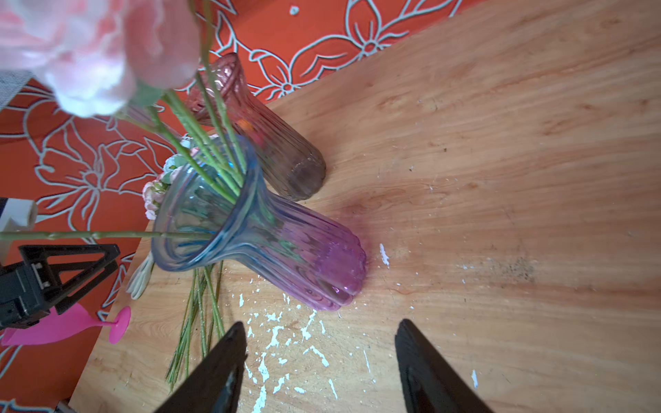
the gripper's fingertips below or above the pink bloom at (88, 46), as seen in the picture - below
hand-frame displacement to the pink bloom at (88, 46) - left by 6.4cm, then up by 9.4cm, then forward by 1.4cm
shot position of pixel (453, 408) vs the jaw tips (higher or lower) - lower
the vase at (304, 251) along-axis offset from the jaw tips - 11.1cm
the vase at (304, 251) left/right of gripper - left
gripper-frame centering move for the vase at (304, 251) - left by 1.5cm, then down by 5.0cm
